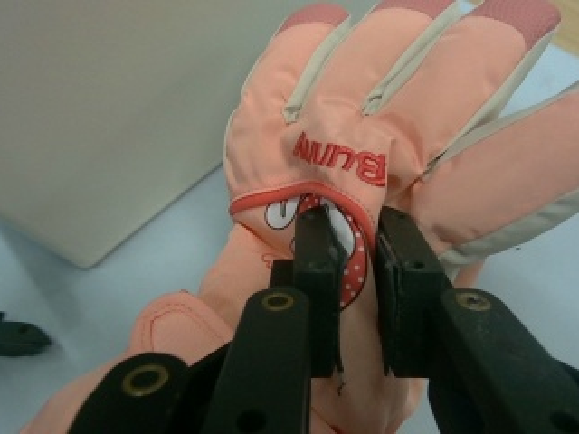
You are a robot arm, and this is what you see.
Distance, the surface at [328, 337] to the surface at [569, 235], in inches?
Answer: around 6.2 inches
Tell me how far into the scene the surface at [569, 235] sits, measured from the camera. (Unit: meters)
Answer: around 0.175 meters
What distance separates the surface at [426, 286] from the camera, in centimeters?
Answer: around 7.3 centimeters
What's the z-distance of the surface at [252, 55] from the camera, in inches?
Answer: around 6.9 inches
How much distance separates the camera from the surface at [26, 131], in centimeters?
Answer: around 13.0 centimeters
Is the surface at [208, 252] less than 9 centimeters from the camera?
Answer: no
